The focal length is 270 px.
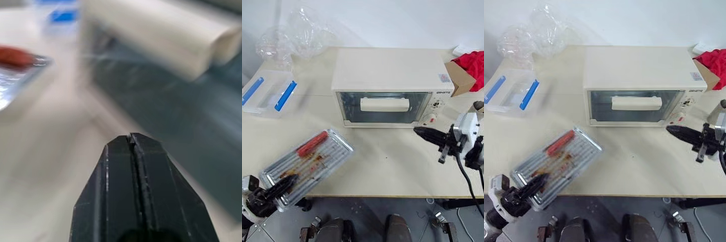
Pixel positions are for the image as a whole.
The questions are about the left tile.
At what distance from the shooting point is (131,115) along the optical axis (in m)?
0.281

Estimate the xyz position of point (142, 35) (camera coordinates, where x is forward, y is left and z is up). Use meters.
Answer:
(0.172, -0.014, 0.054)

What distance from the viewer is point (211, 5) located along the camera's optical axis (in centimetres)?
15.9

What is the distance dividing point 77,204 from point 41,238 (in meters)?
0.173

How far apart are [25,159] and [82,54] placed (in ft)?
0.430

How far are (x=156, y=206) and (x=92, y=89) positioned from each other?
0.891 feet

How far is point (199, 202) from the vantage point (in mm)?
62

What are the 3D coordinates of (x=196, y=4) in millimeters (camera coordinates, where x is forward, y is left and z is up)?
(166, -46, 71)

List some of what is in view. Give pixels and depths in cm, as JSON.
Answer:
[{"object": "handle", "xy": [162, 25], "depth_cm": 15.4}]

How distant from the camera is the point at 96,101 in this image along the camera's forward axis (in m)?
0.316

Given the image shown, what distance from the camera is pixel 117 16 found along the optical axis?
0.622ft

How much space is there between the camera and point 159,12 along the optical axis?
0.522ft

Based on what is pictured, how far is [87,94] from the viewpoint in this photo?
0.324 m

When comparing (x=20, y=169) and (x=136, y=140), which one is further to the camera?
(x=20, y=169)

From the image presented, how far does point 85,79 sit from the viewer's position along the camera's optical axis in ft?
1.057

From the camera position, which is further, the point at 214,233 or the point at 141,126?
the point at 141,126

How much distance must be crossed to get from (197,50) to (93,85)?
0.199 metres
